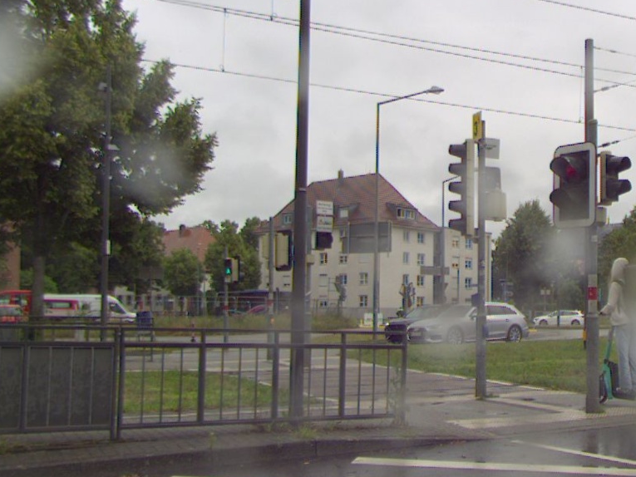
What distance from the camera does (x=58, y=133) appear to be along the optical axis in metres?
26.8

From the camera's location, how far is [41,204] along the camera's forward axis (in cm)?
3106

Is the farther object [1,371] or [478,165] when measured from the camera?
[478,165]

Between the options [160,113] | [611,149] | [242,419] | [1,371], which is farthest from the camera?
[160,113]

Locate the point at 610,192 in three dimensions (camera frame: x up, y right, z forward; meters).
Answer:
(0.55, 3.54, 9.52)

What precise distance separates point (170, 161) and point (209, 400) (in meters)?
21.4

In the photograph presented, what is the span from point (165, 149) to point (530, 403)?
882 inches

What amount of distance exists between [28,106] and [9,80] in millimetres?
866

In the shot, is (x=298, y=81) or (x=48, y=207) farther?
(x=48, y=207)

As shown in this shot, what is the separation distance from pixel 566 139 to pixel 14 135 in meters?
20.5

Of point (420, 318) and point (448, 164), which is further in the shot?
point (420, 318)

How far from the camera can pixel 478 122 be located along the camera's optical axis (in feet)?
40.8

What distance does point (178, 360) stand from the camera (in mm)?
17057

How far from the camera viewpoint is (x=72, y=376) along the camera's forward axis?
7.35 m

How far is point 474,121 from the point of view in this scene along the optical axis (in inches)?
476

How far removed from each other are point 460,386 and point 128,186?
844 inches

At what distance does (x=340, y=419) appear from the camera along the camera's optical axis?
8.36 m

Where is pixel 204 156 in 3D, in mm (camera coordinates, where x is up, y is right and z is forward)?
(2869, -4004, 31521)

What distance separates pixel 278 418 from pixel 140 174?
1030 inches

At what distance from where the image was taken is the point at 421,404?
10.0 m

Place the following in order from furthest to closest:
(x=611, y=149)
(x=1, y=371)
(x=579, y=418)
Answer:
(x=611, y=149) → (x=579, y=418) → (x=1, y=371)

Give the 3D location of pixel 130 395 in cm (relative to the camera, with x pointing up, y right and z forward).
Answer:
(-201, -241, 1124)

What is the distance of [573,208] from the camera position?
31.8 feet
